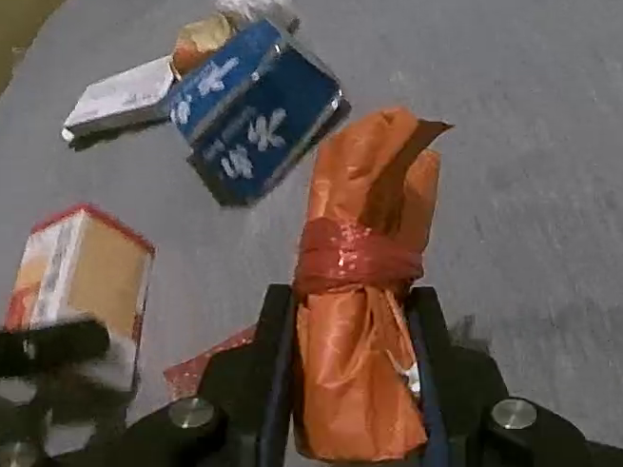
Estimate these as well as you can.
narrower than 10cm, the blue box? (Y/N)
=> Y
